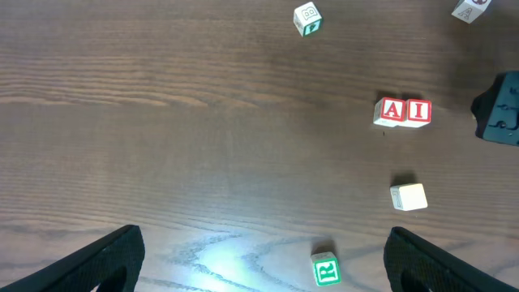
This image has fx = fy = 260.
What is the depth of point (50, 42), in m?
0.426
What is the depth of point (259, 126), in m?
0.384
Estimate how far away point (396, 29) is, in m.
0.393
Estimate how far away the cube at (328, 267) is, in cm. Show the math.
Actual size ≈ 3.0 cm
Endpoints: (314, 271), (338, 266)
Size in pixels = √((338 - 314)² + (271 - 266)²) = 25 px
Distance from the camera = focal length · actual size / size in pixels = 260 · 3.0 / 25 = 31.2 cm
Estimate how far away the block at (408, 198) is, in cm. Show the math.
Actual size ≈ 3.2 cm
Endpoints: (406, 184), (410, 209)
Size in pixels = √((410 - 406)² + (209 - 184)²) = 25 px
Distance from the camera = focal length · actual size / size in pixels = 260 · 3.2 / 25 = 33.3 cm
